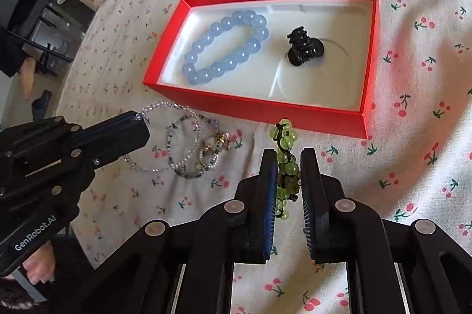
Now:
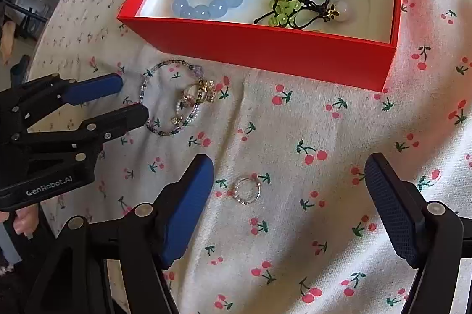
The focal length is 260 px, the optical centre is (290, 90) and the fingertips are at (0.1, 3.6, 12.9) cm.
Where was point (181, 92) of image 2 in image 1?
[202, 142]
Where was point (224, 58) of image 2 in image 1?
[235, 114]
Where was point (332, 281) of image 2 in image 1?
[327, 292]
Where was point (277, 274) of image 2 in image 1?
[285, 288]
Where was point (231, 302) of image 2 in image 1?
[248, 313]
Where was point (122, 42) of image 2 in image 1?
[146, 97]
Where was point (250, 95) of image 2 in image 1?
[259, 145]
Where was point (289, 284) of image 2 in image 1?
[295, 296]
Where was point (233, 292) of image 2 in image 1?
[250, 304]
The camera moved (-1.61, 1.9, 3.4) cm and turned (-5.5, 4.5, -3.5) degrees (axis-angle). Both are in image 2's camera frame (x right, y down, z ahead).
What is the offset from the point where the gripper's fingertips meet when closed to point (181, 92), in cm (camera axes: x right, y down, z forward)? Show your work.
In image 1: (202, 142)
Lens distortion: too large to triangulate
Estimated depth ~ 18.4 cm
Right of the camera ~ -8.2 cm
Down from the camera ~ 0.1 cm
From the fingertips = (right, down, depth) - fingertips = (-8.2, 0.1, 18.4) - (0.1, 3.6, 12.9) = (-8.3, -3.5, 5.5) cm
Between the fingers? no
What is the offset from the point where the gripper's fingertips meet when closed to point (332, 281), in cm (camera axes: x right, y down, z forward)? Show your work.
In image 1: (327, 292)
Lens distortion: large, but it mostly cancels out here
With the camera's turn undone = (327, 292) rotated by (5.5, -4.5, 3.5) degrees = (294, 255)
Parallax in x = 294 - 332 = -38 px
Pixels from centre = 294 - 290 = 4 px
Depth = (focal length * move right - pixels from centre * move ahead) / parallax = (260 * (-1.61) - 4 * 3.4) / (-38) = (-418.6 - 13.6) / (-38) = -432.2 / (-38) = 11.4 cm
Right of the camera ~ 2.3 cm
Down from the camera ~ 10.5 cm
From the fingertips = (right, down, depth) - fingertips = (2.3, 10.5, 11.4) - (0.1, 3.6, 12.9) = (2.2, 6.9, -1.5) cm
Between the fingers? no
